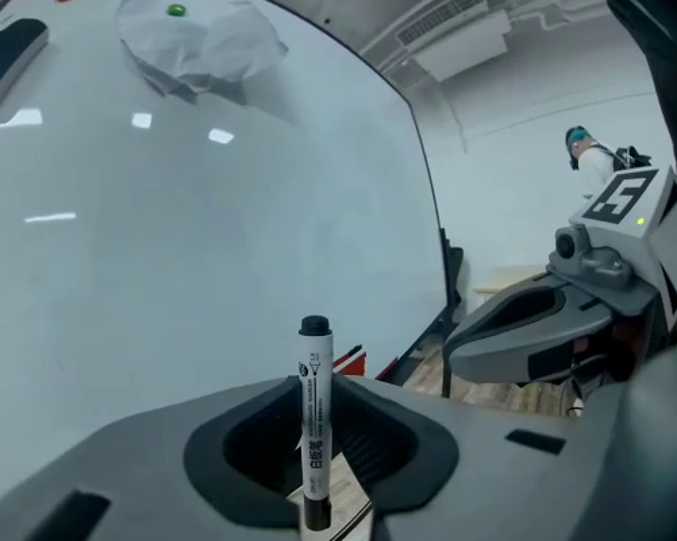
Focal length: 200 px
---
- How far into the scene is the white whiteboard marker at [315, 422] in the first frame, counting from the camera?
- 9.6 centimetres
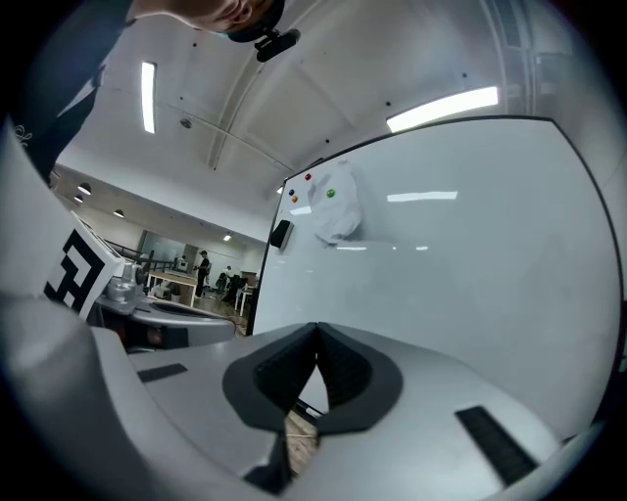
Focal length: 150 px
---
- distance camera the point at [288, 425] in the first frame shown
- 8.3 centimetres
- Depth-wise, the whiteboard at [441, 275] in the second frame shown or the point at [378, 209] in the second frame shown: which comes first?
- the whiteboard at [441, 275] in the second frame shown
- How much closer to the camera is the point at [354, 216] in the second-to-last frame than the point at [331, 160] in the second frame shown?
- 19.9 centimetres
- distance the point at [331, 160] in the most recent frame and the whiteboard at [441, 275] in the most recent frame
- 56.5 centimetres
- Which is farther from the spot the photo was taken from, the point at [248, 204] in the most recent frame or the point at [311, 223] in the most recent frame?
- the point at [248, 204] in the most recent frame
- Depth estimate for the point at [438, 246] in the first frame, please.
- 76.7 centimetres
